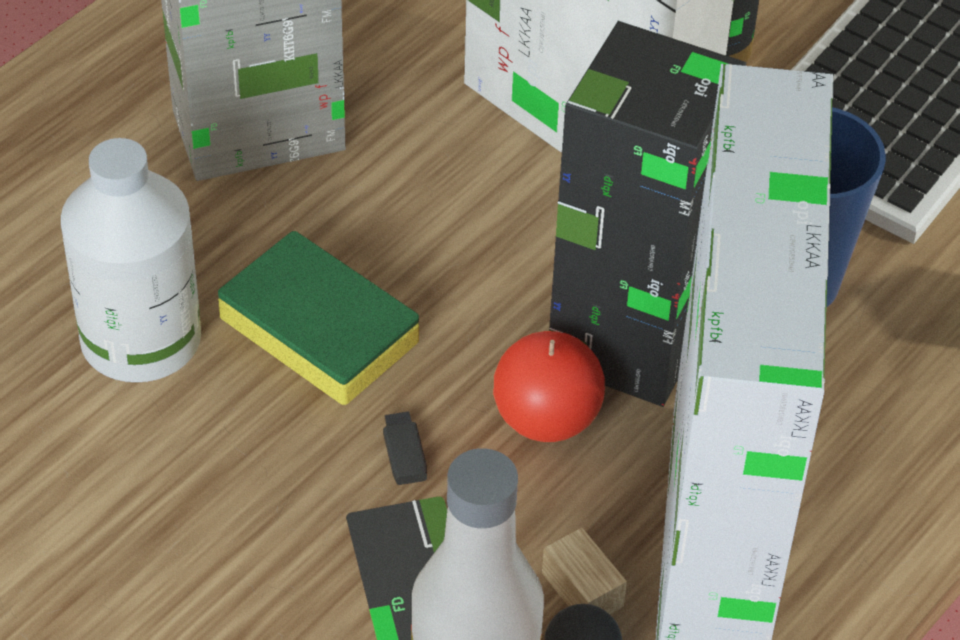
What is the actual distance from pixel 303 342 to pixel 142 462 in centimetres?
11.1

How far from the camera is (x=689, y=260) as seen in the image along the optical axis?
126.7cm

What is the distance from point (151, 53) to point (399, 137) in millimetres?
173

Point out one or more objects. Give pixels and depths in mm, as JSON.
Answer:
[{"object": "block", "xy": [583, 573], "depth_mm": 1244}, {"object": "plug", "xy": [404, 449], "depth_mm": 1311}]

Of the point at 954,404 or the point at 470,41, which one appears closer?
the point at 954,404

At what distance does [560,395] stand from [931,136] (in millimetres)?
328

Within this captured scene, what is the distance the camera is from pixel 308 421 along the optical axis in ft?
4.372

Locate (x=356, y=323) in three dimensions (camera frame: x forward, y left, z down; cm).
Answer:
(134.7, 6.9, 0.2)

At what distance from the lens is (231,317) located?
53.81 inches

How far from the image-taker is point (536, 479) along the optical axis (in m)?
1.311

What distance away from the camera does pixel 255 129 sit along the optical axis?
143.0 cm

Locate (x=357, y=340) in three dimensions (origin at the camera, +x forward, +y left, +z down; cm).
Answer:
(133.9, 6.8, 1.1)

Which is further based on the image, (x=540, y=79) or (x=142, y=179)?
(x=540, y=79)

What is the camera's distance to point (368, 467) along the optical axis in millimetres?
1313

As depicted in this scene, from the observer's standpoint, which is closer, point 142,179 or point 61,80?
point 142,179

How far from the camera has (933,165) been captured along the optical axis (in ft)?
4.749

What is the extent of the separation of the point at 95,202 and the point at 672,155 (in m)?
0.307

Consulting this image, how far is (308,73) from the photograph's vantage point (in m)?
1.409
